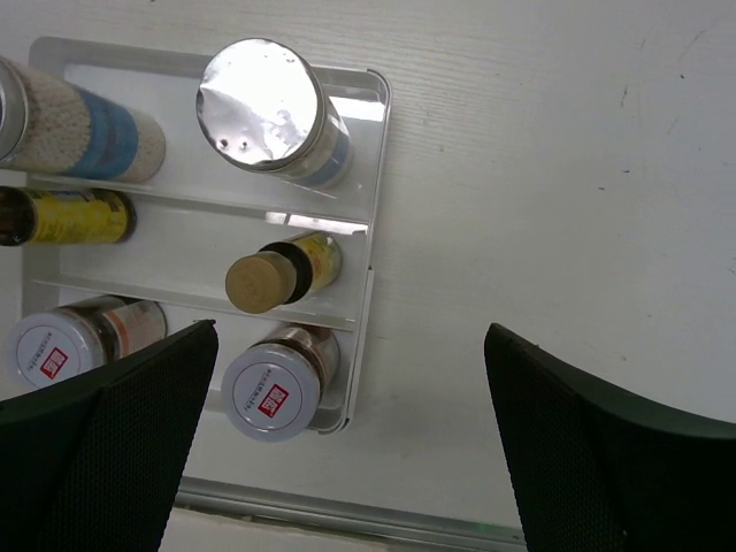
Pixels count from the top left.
Only counting the approach direction, the yellow bottle located at (270, 277) is forward of the fingertip plane by 5 centimeters.
The left/right displacement of the cylinder located at (265, 104) relative to the tool tip is 4 centimeters to the left.
The lateral shift required before the jaws line up with the jar located at (270, 391) is 5 centimeters to the left.
